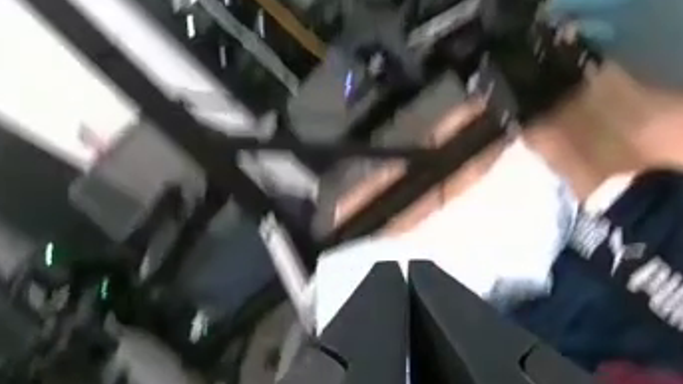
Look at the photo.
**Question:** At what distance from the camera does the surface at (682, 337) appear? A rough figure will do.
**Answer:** ~384 millimetres.

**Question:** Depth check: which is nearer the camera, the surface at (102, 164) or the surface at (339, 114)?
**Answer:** The surface at (339, 114).

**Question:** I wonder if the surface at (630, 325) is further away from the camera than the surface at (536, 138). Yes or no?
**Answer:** No.

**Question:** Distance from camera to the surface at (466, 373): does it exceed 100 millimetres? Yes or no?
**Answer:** No.

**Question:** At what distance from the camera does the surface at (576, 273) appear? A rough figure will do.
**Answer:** ~489 millimetres.

